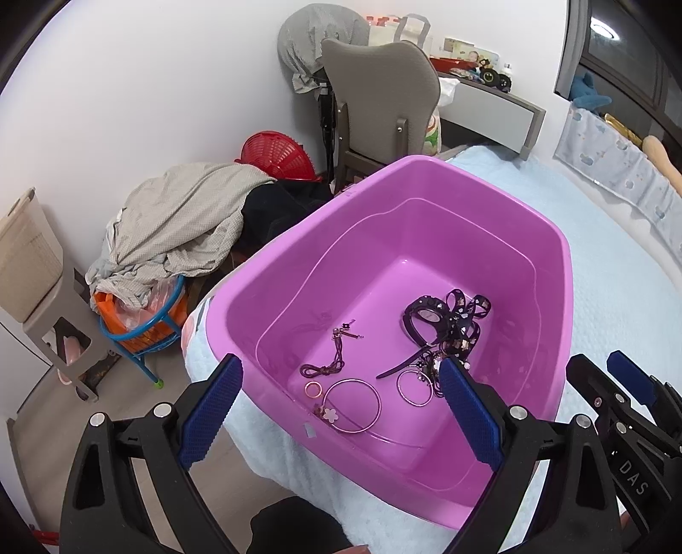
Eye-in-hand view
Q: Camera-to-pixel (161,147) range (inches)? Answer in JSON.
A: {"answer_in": 28.6}
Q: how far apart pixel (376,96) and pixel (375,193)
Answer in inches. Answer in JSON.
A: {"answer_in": 25.5}
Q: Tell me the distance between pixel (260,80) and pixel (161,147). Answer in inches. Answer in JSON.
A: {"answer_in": 20.0}
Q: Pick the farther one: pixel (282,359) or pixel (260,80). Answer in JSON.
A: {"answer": "pixel (260,80)"}
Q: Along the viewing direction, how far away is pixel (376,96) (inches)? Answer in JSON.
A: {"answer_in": 26.6}
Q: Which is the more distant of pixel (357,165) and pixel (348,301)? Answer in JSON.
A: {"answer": "pixel (357,165)"}
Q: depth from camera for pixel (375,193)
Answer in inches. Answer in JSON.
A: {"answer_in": 10.9}
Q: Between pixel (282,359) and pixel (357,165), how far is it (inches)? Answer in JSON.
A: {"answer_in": 35.9}
